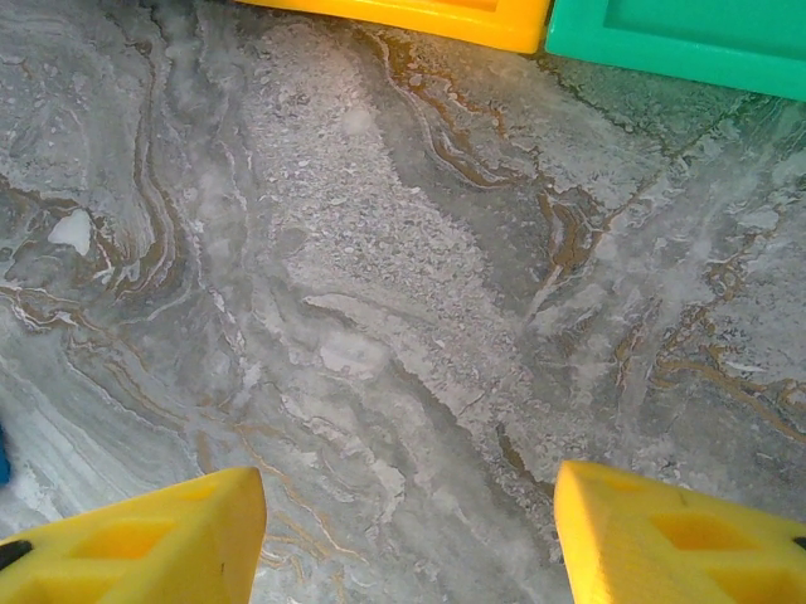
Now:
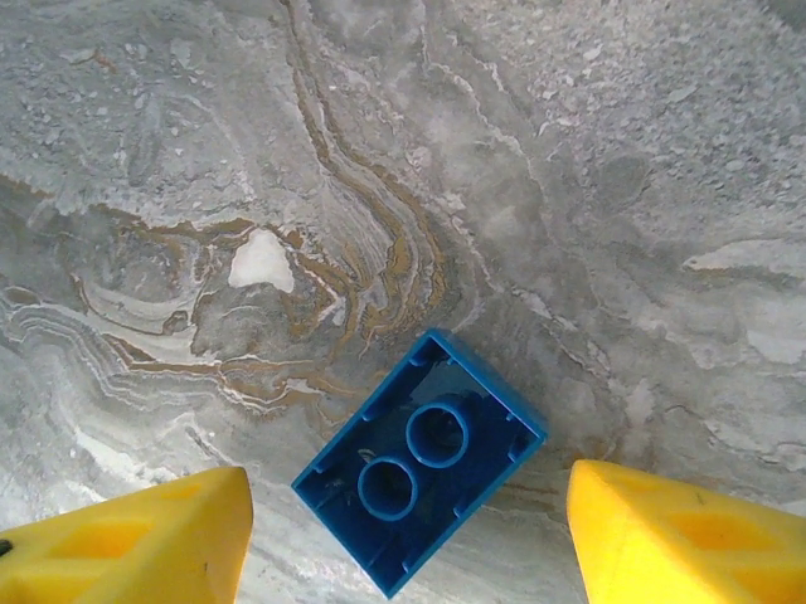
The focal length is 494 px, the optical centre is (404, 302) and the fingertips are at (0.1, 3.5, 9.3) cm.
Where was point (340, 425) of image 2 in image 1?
[80, 348]
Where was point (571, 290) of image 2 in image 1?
[240, 297]
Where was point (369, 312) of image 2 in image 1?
[125, 281]
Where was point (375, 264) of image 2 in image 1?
[140, 252]
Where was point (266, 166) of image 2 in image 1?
[100, 171]
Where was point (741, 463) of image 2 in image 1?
[291, 424]
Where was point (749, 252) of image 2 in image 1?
[338, 301]
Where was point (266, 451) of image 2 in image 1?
[26, 355]
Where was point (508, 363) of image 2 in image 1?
[190, 333]
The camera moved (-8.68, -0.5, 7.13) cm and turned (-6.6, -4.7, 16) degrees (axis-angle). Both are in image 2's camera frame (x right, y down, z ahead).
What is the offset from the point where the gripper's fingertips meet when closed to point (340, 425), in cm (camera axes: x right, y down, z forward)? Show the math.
In image 1: (80, 348)
Lens distortion: small
Corrected for the turn = (80, 348) rotated by (6.6, 4.7, -16) degrees = (154, 368)
Disparity in x = 154 − 340 = -186 px
Pixels from centre = 154 − 404 = -250 px
Depth = (focal length × move right − pixels from centre × move ahead) / disparity = (494 × (-8.68) − (-250) × 7.13) / (-186) = (-4287.92 − (-1782.5)) / (-186) = -2505.42 / (-186) = 13.5 cm
Right of the camera = (x − centre x) × depth / focal length = (340 − 404) × 13.5 / 494 = -1.7 cm
Down from the camera = (y − centre y) × depth / focal length = (425 − 302) × 13.5 / 494 = 3.4 cm
Offset = (right, down, depth) − fingertips = (-1.7, 3.4, 13.5) − (0.1, 3.5, 9.3) = (-1.8, -0.1, 4.2) cm
If I closed now, would that point be between the fingertips? no
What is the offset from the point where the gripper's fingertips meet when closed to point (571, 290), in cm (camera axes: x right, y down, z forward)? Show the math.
In image 1: (240, 297)
Lens distortion: small
Corrected for the turn = (240, 297) rotated by (6.6, 4.7, -16) degrees = (280, 280)
Disparity in x = 280 − 571 = -291 px
Pixels from centre = 280 − 404 = -124 px
Depth = (focal length × move right − pixels from centre × move ahead) / disparity = (494 × (-8.68) − (-124) × 7.13) / (-291) = (-4287.92 − (-884.12)) / (-291) = -3403.8 / (-291) = 11.7 cm
Right of the camera = (x − centre x) × depth / focal length = (571 − 404) × 11.7 / 494 = 4.0 cm
Down from the camera = (y − centre y) × depth / focal length = (290 − 302) × 11.7 / 494 = -0.3 cm
Offset = (right, down, depth) − fingertips = (4.0, -0.3, 11.7) − (0.1, 3.5, 9.3) = (3.9, -3.8, 2.4) cm
If I closed now, would that point be between the fingertips? no
